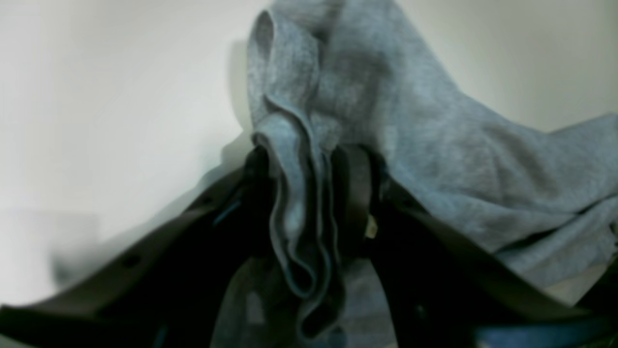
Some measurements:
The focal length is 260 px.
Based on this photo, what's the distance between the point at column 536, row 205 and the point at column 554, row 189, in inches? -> About 0.6 in
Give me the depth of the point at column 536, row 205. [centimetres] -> About 15.5 cm
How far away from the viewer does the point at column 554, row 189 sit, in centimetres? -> About 15.7 cm
